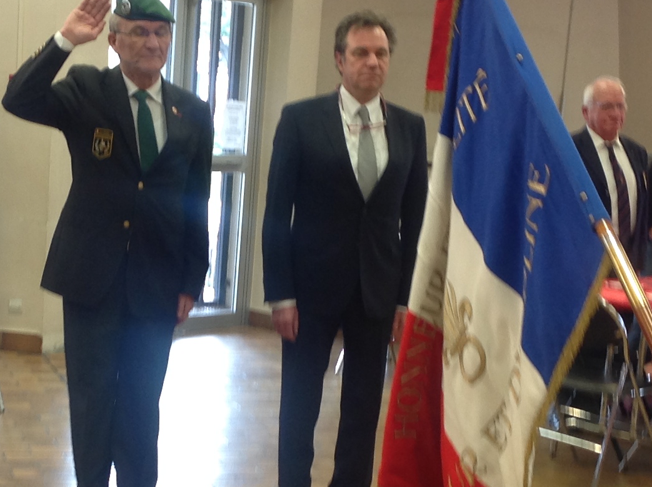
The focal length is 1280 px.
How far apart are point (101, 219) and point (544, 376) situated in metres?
2.14

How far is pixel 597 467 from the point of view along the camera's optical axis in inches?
215

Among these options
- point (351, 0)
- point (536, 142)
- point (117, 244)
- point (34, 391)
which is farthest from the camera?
point (351, 0)

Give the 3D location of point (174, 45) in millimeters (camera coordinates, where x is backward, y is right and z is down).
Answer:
(-8221, -974, -1261)

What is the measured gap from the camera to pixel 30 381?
674 centimetres

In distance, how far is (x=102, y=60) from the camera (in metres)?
7.55

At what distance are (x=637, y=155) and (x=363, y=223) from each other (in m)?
2.37

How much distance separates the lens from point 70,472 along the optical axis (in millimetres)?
5099

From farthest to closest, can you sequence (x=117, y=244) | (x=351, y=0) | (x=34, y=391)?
(x=351, y=0)
(x=34, y=391)
(x=117, y=244)

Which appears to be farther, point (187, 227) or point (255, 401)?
point (255, 401)

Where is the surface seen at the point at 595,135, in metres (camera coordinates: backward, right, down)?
(-5.83, 1.20, -0.47)

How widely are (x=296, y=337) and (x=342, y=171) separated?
22.7 inches

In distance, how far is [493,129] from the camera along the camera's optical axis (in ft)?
7.79

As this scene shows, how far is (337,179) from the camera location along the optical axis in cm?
419

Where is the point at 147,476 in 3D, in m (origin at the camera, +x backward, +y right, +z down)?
(-4.16, -0.59, 0.77)

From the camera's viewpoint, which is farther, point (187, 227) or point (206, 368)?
point (206, 368)

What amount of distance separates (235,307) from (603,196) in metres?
3.82

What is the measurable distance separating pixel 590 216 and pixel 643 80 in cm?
855

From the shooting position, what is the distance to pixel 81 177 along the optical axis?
4016 mm

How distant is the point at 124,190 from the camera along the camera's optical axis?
157 inches

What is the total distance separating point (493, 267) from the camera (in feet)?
7.71

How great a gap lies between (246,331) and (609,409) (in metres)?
3.53

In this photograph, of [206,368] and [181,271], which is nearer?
[181,271]
